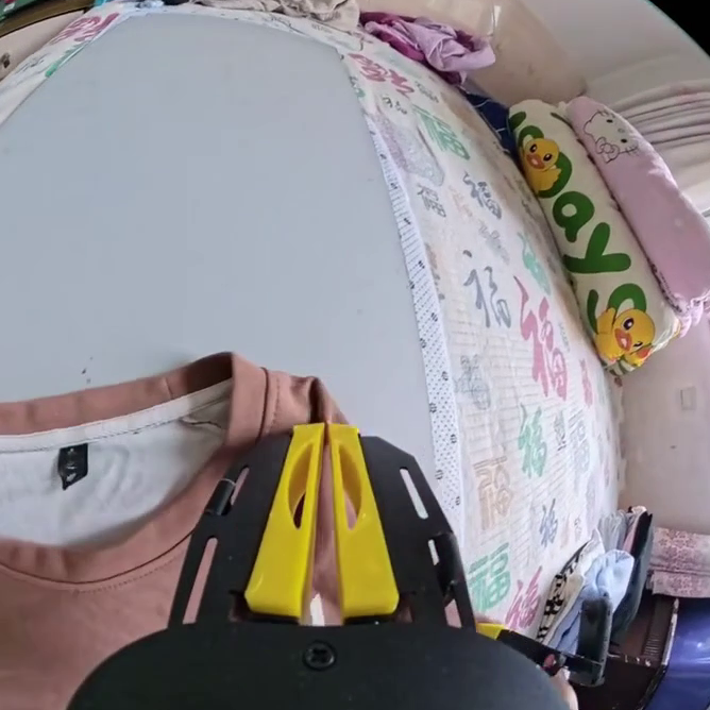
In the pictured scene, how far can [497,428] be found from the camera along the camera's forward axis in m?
0.379

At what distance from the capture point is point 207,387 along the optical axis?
0.588ft

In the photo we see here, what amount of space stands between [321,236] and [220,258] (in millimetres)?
107

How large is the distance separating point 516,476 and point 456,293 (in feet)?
0.904

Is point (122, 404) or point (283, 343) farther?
point (283, 343)

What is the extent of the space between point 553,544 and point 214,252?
688 millimetres

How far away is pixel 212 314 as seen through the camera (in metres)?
0.207

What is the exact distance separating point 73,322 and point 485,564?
19.59 inches

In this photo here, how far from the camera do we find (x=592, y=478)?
2.085 feet

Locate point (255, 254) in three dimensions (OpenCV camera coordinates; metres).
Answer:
(-0.082, -0.088, 0.244)

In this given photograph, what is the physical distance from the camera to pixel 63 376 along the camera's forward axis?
5.32 inches

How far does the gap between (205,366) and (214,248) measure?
0.107 meters

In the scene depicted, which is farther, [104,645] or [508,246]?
[508,246]

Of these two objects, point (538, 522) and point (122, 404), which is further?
point (538, 522)

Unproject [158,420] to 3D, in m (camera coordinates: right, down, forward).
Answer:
(-0.121, 0.036, 0.157)

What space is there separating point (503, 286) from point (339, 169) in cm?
34.1

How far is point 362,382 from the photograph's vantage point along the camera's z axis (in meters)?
0.263

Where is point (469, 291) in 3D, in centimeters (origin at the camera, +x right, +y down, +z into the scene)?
(16.9, -9.8, 43.1)

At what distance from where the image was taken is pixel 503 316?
0.475 meters

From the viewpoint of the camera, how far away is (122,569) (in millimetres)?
111

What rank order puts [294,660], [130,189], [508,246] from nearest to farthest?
[294,660] → [130,189] → [508,246]

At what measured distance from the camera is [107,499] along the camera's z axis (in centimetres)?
12.5

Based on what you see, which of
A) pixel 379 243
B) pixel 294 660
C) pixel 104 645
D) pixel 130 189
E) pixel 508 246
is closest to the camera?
pixel 294 660
